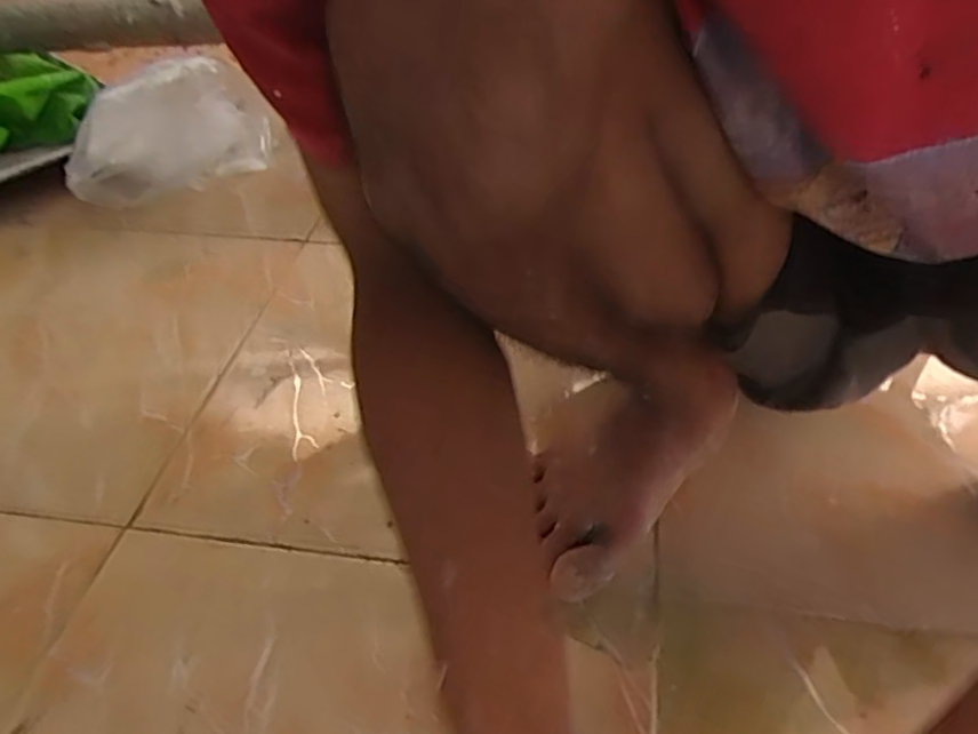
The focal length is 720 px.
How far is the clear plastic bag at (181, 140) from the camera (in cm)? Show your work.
Endpoints: (65, 166), (269, 111)
True span: about 25.6 cm
Span in pixels = sqrt((269 - 65)^2 + (166 - 111)^2) = 211 px
Depth = focal length * true span / span in pixels = 720 * 25.6 / 211 = 87.4 cm
